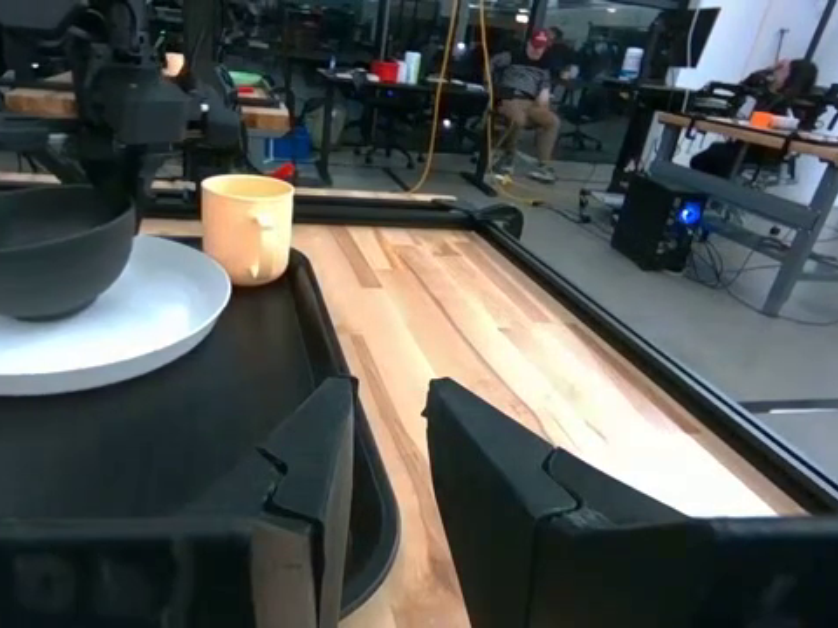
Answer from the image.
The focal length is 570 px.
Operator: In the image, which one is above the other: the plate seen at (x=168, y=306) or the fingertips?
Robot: The plate seen at (x=168, y=306)
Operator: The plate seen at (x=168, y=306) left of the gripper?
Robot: Yes
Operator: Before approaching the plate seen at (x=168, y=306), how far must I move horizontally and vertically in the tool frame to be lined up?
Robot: Left: 16.0 cm, down: 10.3 cm
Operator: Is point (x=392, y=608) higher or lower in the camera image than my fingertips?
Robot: Lower
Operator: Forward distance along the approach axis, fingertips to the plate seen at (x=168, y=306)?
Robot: About 34.6 cm
